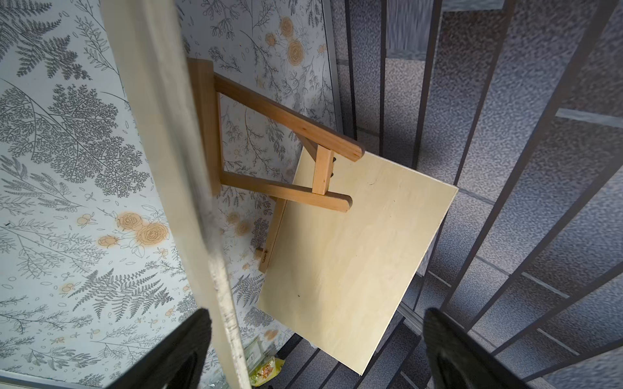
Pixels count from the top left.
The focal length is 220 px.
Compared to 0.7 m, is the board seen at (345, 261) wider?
No
